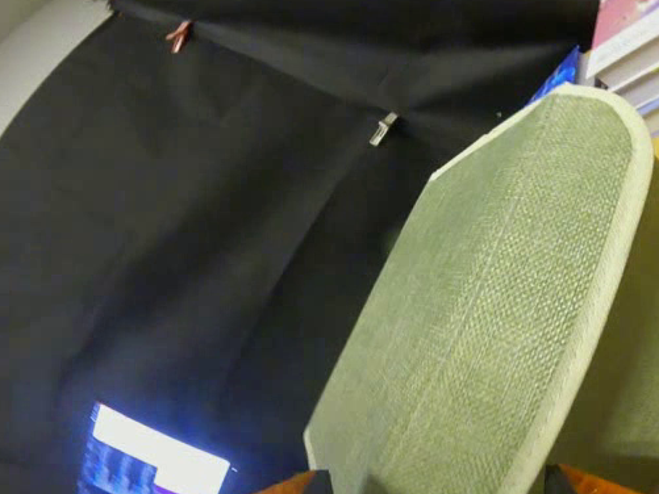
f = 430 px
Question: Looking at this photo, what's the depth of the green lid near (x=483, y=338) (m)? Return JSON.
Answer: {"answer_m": 0.13}

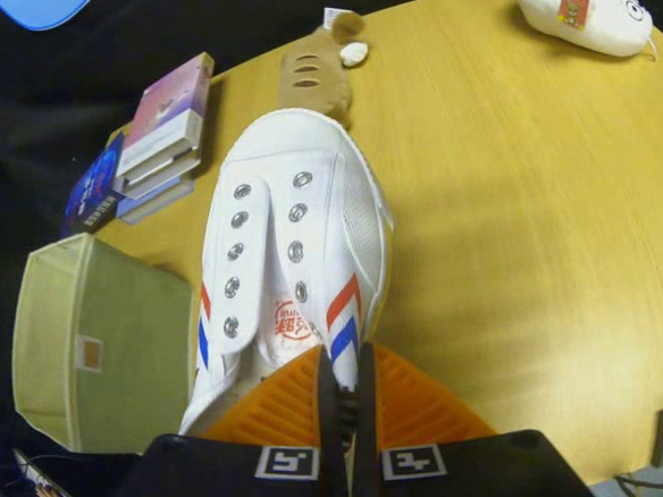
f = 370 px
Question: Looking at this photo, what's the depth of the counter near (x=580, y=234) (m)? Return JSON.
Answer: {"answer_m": 0.27}

